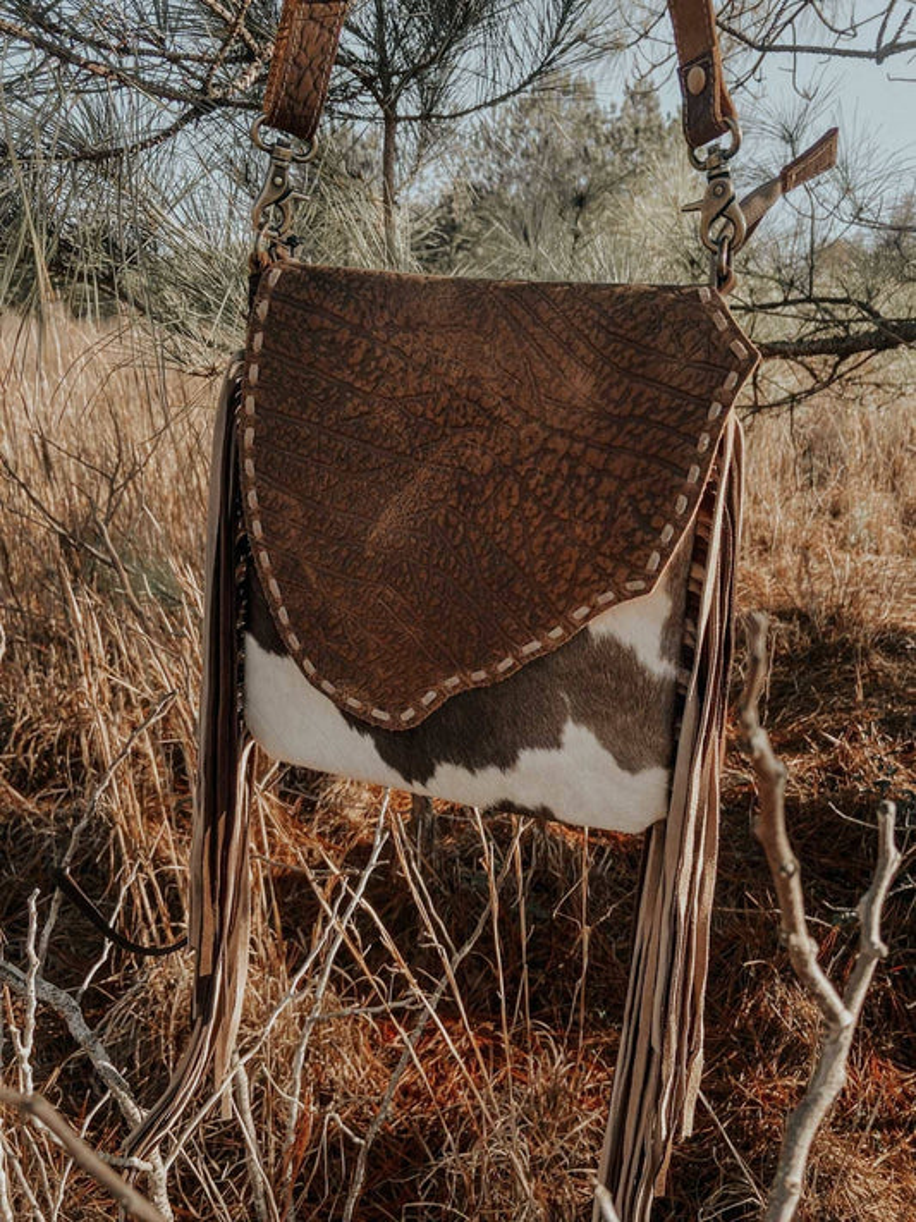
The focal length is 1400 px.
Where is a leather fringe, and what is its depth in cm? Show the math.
Pixel: (215, 803)
Edges: (140, 1154), (236, 363)
Span in pixels = √((236 − 140)² + (1154 − 363)²) = 797 px
Actual span ≈ 47.3 cm
Depth = focal length × actual span / span in pixels = 1400 × 47.3 / 797 = 83.1 cm
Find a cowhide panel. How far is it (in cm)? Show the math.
Pixel: (507, 726)
Edges: (250, 726), (672, 715)
Span in pixels = √((672 − 250)² + (726 − 715)²) = 422 px
Actual span ≈ 21.7 cm
Depth = focal length × actual span / span in pixels = 1400 × 21.7 / 422 = 72.0 cm
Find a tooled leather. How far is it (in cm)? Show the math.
Pixel: (466, 464)
Edges: (260, 568), (739, 336)
Span in pixels = √((739 − 260)² + (568 − 336)²) = 532 px
Actual span ≈ 27.1 cm
Depth = focal length × actual span / span in pixels = 1400 × 27.1 / 532 = 71.3 cm
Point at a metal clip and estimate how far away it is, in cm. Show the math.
Pixel: (720, 219)
Edges: (715, 146), (724, 291)
Span in pixels = √((724 − 715)² + (291 − 146)²) = 145 px
Actual span ≈ 6.9 cm
Depth = focal length × actual span / span in pixels = 1400 × 6.9 / 145 = 66.6 cm
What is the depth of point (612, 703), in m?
0.699
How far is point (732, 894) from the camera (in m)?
1.243
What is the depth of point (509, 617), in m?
0.708
